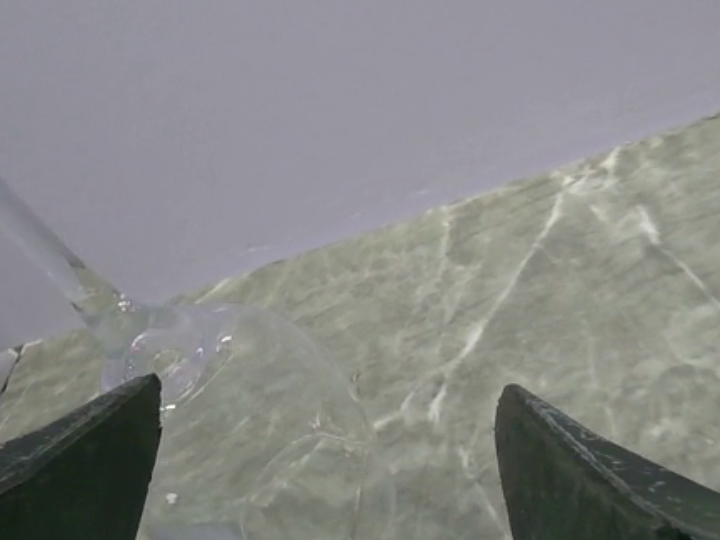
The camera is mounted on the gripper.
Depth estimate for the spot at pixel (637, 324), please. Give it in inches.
11.7 inches

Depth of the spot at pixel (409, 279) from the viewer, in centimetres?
38.2 centimetres

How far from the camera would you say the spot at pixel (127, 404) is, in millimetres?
127 millimetres

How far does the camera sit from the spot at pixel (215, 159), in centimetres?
41.6 centimetres

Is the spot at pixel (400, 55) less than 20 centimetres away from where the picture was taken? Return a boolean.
false

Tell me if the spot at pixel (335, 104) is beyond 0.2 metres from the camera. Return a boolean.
true

